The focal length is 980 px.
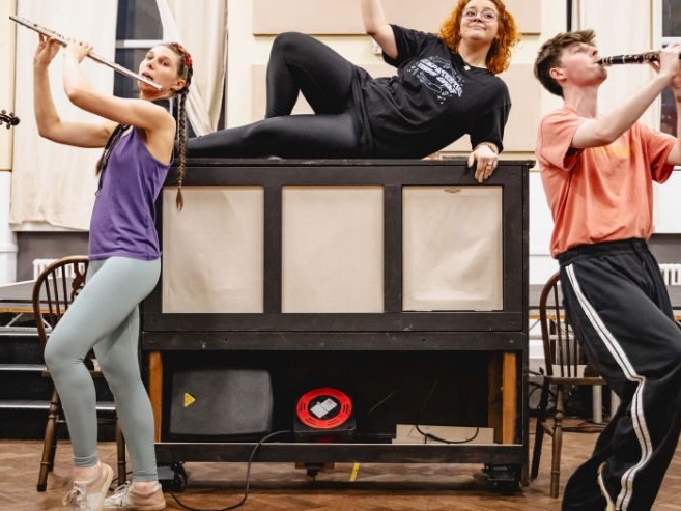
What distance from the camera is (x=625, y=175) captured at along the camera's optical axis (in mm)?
2697

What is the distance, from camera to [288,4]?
712 centimetres

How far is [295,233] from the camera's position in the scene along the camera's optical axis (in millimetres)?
3246

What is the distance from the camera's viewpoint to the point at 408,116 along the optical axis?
128 inches

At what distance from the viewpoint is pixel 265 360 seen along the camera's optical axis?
3.45 m

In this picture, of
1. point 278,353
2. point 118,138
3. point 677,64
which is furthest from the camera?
point 278,353

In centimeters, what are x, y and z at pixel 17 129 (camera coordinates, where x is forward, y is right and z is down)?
(734, -242, -95)

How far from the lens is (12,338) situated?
4.46 metres

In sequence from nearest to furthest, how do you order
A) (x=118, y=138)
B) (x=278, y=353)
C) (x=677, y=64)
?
(x=677, y=64) → (x=118, y=138) → (x=278, y=353)

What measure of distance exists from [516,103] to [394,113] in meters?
3.98

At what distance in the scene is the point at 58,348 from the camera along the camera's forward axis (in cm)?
274

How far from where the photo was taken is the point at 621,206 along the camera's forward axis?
267 cm

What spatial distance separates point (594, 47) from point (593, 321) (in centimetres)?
80

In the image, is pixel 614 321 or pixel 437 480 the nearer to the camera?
pixel 614 321

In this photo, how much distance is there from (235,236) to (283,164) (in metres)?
0.29

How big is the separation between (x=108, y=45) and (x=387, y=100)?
4.51 metres

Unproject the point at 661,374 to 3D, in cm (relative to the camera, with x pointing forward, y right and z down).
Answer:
(252, 82, 30)

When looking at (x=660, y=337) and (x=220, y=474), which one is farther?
(x=220, y=474)

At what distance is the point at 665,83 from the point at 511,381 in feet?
3.83

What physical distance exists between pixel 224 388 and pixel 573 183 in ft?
4.47

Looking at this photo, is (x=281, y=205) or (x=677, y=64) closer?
(x=677, y=64)

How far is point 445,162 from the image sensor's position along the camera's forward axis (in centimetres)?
323

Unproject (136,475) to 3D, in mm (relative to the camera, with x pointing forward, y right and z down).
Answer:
(2985, -619, 665)
